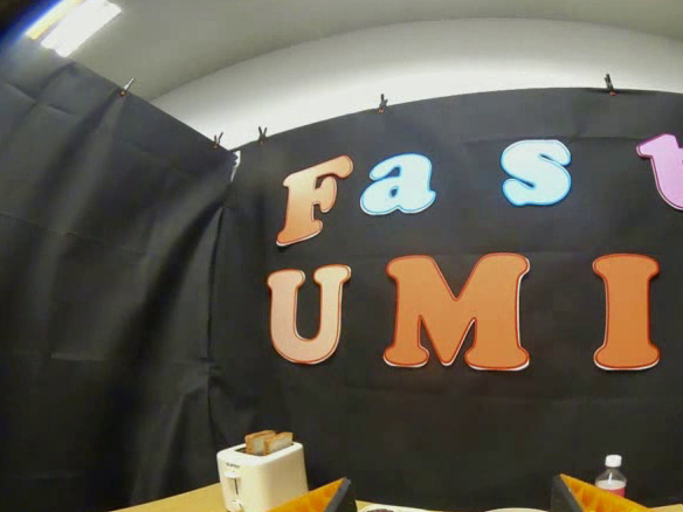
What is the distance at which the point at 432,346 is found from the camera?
848mm

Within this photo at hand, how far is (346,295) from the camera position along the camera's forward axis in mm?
1011

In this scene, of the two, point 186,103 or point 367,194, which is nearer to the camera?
point 367,194

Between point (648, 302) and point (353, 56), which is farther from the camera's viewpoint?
point (353, 56)

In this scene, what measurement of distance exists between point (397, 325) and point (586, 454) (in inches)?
22.31

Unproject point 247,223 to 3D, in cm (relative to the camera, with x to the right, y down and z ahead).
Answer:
(-32.4, -13.3, 128.5)

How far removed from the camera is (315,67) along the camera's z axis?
1.578m

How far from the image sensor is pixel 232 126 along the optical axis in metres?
1.636

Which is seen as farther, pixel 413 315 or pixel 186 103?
pixel 186 103

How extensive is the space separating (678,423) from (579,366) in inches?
11.37

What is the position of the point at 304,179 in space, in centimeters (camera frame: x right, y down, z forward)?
(-13.1, -29.0, 124.9)

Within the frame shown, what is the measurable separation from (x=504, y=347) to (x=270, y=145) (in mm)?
1172

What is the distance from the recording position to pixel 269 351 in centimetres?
108.1

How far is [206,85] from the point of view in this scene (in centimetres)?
201.3

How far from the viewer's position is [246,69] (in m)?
1.875

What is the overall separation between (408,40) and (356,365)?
1.499m

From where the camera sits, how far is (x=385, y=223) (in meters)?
1.033

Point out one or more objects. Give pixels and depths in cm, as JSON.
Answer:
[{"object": "bottle", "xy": [612, 475], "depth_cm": 41.5}, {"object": "white toaster", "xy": [261, 478], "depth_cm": 59.6}]
